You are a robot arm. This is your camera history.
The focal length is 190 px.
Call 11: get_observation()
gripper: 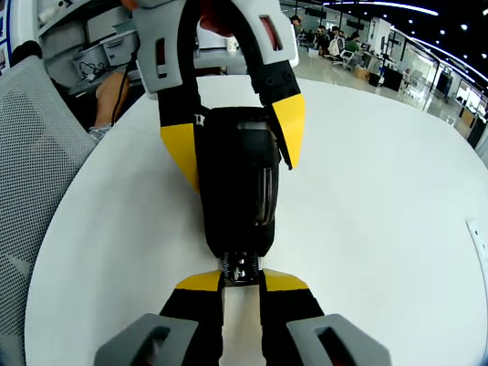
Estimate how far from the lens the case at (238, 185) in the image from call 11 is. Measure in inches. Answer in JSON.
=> {"answer_in": 4.0}
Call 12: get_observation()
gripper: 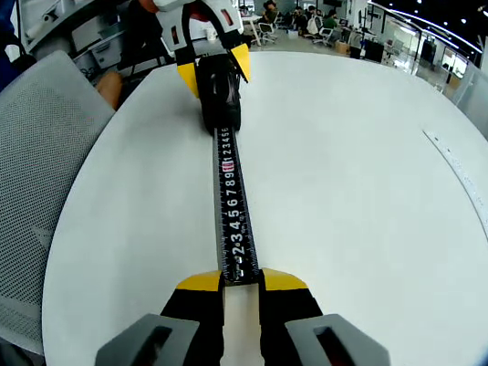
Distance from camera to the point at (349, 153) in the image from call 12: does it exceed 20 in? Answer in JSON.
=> {"answer": false}
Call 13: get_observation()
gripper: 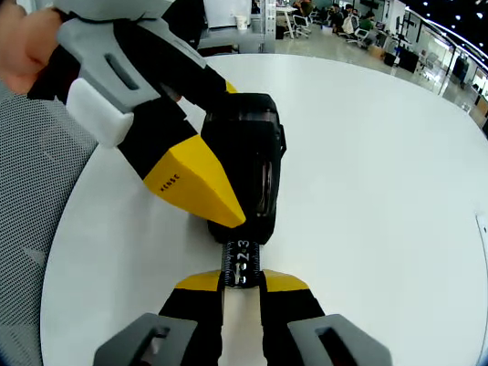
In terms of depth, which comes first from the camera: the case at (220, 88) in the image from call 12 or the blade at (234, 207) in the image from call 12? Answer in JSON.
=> {"answer": "blade"}
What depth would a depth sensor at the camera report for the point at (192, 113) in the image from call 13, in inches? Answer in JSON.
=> {"answer_in": 9.5}
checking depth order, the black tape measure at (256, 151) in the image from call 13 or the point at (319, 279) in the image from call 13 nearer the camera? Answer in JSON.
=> {"answer": "black tape measure at (256, 151) in the image from call 13"}
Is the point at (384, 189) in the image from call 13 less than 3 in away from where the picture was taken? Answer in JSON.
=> {"answer": false}
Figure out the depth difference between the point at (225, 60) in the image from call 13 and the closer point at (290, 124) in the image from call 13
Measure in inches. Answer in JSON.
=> {"answer_in": 5.9}
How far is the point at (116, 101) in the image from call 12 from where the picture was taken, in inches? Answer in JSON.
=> {"answer_in": 29.1}
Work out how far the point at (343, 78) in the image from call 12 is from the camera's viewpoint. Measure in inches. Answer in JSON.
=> {"answer_in": 13.9}
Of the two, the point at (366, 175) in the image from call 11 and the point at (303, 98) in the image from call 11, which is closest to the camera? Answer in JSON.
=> {"answer": "point at (303, 98) in the image from call 11"}
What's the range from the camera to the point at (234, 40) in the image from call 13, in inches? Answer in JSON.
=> {"answer_in": 28.5}
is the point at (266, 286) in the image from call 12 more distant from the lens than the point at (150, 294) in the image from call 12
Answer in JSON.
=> {"answer": false}
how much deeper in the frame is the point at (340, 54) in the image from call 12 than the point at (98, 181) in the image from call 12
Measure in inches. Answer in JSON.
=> {"answer_in": 118.5}
